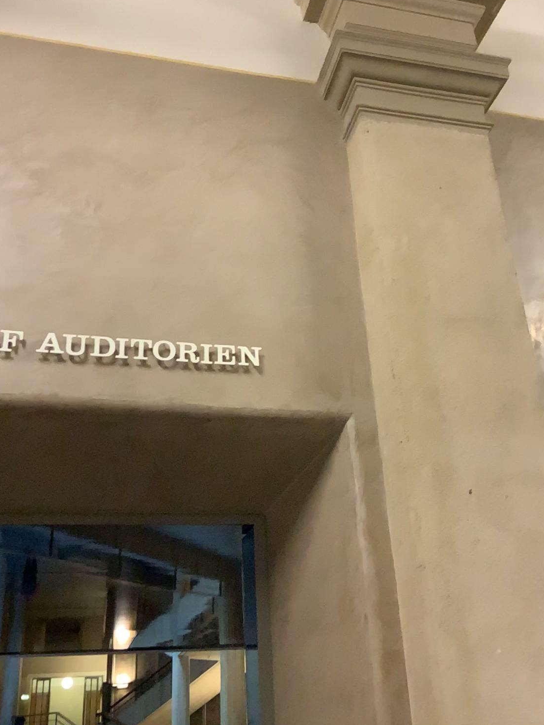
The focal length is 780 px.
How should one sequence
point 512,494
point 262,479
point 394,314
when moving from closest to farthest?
1. point 512,494
2. point 394,314
3. point 262,479

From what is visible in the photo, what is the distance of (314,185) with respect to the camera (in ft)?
9.89

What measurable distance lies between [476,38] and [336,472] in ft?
6.61

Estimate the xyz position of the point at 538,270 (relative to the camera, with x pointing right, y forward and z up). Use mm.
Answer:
(1067, 3102, 370)

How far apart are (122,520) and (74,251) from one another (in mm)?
1007

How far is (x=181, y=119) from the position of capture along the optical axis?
118 inches

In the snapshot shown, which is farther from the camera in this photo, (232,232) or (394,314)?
(232,232)

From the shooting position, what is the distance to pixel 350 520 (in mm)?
2498

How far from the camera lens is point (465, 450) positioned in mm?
2452

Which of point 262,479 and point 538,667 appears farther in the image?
point 262,479

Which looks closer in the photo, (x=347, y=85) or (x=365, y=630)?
(x=365, y=630)

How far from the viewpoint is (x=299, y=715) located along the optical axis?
2.57m

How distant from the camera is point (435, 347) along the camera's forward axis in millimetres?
2589

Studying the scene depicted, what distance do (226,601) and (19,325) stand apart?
4.18ft

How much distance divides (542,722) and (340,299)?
1.46 m

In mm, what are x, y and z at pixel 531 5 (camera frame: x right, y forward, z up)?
(1317, 3910, 1815)

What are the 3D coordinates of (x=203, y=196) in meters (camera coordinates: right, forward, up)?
(-0.25, 2.87, 0.61)

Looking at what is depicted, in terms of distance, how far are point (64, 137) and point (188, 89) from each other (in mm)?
561

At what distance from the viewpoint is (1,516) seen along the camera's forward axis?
278 cm

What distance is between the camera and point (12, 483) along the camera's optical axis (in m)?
2.66

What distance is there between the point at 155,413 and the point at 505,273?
53.6 inches

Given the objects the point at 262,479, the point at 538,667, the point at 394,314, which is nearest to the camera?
the point at 538,667

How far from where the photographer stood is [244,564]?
298cm
